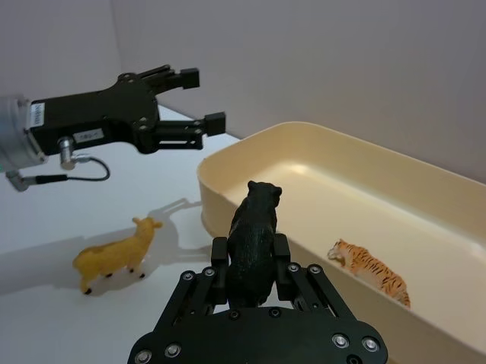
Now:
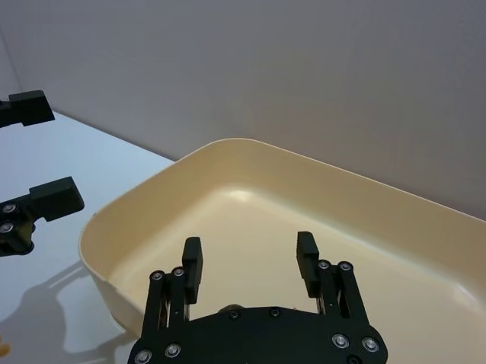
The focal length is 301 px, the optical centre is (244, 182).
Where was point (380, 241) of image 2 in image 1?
[411, 208]
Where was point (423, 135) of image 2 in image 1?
[451, 122]
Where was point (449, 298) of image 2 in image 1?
[466, 254]
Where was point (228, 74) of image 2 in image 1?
[298, 72]
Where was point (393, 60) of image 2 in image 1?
[429, 63]
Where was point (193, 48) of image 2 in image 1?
[272, 51]
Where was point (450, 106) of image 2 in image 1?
[473, 98]
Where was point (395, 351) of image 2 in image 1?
[415, 279]
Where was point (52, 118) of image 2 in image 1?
[199, 87]
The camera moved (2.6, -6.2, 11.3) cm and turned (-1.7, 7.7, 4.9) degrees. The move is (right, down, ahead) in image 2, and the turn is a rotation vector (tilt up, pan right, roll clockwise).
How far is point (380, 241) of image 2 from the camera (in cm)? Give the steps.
In image 1: (411, 208)
Lens distortion: small
Corrected for the turn = (411, 208) rotated by (1.7, -7.7, -4.9) degrees = (362, 186)
Shift in y = 186 - 241 = -55 px
Pixels from centre = 186 - 182 = 4 px
Depth = (focal length * move down - pixels from centre * move ahead) / shift = (301 * (-6.2) - 4 * 11.3) / (-55) = (-1866.2 - 45.2) / (-55) = -1911.4 / (-55) = 34.8 cm
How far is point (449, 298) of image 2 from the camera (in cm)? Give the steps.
In image 1: (466, 254)
Lens distortion: small
Corrected for the turn = (466, 254) rotated by (1.7, -7.7, -4.9) degrees = (412, 223)
Shift in y = 223 - 298 = -75 px
Pixels from centre = 223 - 182 = 41 px
Depth = (focal length * move down - pixels from centre * move ahead) / shift = (301 * (-6.2) - 41 * 11.3) / (-75) = (-1866.2 - 463.3) / (-75) = -2329.5 / (-75) = 31.1 cm
